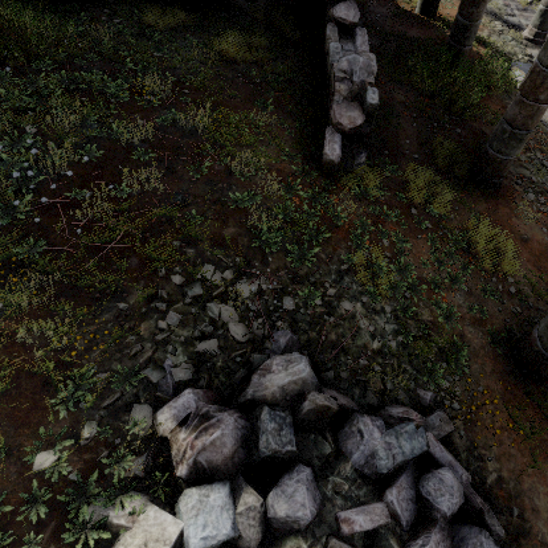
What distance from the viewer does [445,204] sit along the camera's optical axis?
607 centimetres

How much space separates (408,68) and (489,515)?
304 inches

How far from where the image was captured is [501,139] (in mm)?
6258

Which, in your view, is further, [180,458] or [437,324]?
[437,324]

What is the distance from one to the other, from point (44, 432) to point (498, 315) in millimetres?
5295

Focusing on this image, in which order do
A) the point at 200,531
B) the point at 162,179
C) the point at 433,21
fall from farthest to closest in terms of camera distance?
the point at 433,21
the point at 162,179
the point at 200,531

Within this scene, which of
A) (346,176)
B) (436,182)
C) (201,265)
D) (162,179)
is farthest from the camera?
(436,182)

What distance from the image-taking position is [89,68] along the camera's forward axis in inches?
249

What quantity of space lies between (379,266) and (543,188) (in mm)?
4818

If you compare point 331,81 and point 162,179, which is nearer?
point 162,179

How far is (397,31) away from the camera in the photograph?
31.7 ft

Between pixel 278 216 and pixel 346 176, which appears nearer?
pixel 278 216

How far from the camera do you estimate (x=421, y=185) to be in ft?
20.5

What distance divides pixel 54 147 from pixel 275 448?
4168 millimetres

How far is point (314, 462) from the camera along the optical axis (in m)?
3.94

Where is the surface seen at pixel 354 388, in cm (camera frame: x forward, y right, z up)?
(468, 90, -124)

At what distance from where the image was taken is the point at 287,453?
376cm

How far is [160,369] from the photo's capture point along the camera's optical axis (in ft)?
13.6

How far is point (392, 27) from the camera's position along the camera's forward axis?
32.5 ft

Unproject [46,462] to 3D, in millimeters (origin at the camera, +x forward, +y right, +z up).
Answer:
(3569, -1669, -1393)

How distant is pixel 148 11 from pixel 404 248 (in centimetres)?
614

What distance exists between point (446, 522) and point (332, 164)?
14.0 ft

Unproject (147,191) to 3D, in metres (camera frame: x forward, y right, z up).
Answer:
(5.15, -1.45, 1.00)
